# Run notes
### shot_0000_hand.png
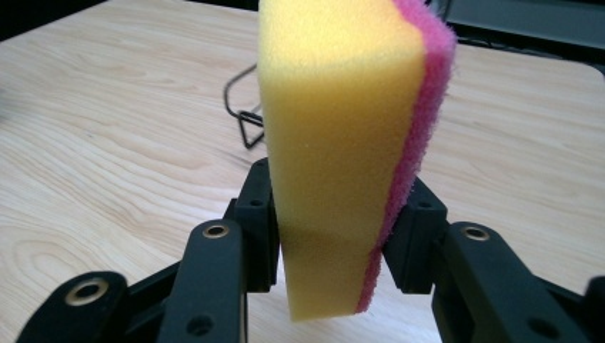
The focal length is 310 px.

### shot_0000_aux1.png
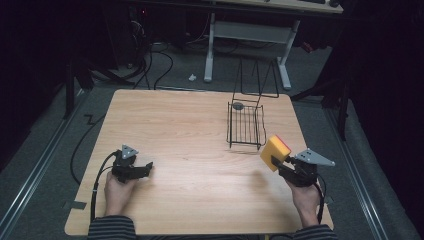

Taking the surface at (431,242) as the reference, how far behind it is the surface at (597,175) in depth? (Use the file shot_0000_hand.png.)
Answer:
17.2 cm
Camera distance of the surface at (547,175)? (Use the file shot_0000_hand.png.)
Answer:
25.2 cm
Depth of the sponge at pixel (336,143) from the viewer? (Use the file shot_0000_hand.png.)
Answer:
5.6 cm
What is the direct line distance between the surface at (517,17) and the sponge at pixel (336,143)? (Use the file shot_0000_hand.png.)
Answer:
165.7 cm
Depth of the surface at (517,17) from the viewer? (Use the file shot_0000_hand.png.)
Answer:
129.0 cm
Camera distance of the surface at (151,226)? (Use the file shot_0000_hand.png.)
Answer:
23.3 cm
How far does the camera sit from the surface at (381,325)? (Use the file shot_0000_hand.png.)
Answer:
18.0 cm
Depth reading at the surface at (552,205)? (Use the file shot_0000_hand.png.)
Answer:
23.2 cm
